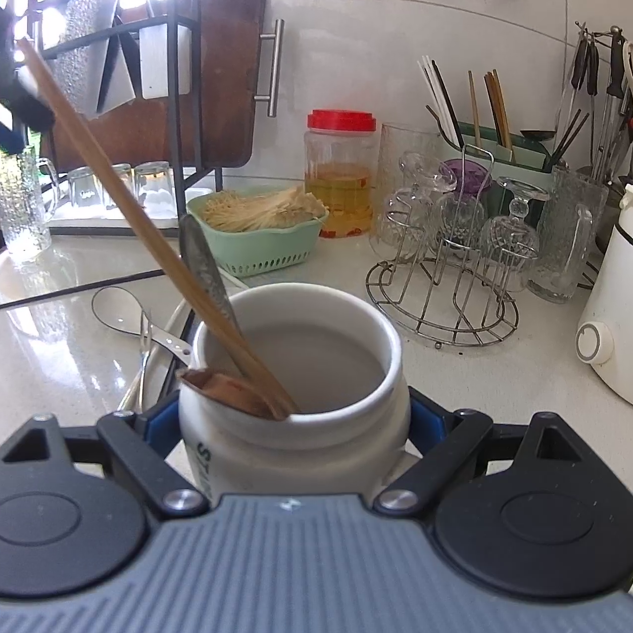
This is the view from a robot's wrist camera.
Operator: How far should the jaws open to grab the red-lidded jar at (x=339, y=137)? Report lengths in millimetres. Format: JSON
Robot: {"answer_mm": 92}
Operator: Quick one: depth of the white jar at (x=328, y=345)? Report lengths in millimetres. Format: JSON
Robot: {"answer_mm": 133}
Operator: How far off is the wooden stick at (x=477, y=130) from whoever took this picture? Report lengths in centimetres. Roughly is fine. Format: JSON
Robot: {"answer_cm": 40}
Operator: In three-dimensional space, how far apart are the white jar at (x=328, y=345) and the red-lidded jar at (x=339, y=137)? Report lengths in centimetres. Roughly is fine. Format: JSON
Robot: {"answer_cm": 37}
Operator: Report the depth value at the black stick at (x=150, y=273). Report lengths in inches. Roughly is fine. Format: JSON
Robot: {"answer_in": 15}
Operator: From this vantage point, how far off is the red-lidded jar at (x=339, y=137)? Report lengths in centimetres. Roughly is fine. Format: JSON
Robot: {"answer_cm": 42}
